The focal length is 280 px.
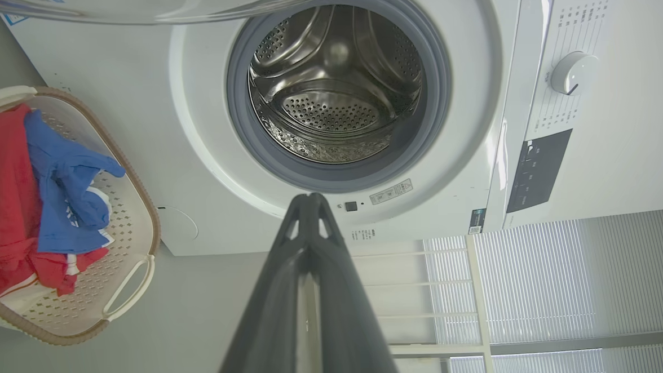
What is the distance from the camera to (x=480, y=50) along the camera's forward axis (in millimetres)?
374

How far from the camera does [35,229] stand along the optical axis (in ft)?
1.009

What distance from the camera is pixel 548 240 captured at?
1893mm

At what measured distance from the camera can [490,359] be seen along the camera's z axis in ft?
5.980

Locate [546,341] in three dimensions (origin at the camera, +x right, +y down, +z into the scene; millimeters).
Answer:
(1441, 1048, 1855)

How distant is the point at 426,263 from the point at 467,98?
1826mm

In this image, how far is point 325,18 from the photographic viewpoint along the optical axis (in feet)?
2.240

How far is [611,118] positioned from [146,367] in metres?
1.021

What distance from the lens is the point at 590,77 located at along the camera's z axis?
387 millimetres

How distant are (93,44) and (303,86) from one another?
0.506 meters

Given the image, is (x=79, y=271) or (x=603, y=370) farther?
(x=603, y=370)

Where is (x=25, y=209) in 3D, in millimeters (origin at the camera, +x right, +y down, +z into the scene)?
(-361, 28, 296)

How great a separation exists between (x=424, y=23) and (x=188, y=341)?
88.8 cm

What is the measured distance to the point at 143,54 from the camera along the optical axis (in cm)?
38.0

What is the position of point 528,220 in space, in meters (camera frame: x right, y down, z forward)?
(0.391, 0.068, 0.557)

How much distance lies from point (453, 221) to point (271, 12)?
0.476 m

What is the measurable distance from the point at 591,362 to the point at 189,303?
8.181ft

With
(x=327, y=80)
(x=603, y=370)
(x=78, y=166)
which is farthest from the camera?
(x=603, y=370)

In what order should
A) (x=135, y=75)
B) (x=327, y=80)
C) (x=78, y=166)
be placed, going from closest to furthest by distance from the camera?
(x=78, y=166)
(x=135, y=75)
(x=327, y=80)

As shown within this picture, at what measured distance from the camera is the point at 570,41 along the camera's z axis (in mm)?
369

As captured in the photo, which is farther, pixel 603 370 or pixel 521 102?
pixel 603 370

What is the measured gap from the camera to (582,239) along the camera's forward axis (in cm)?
184.6
